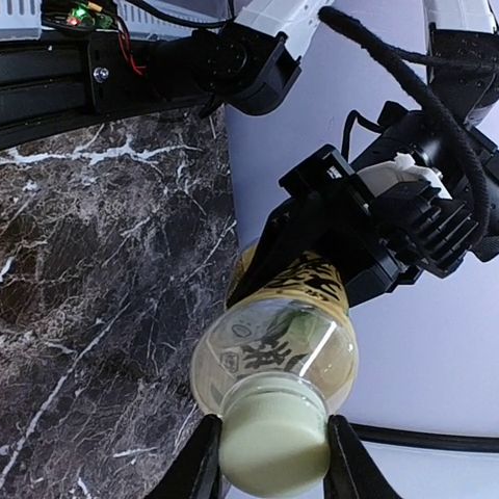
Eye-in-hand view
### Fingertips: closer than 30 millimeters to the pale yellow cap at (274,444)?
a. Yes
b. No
a

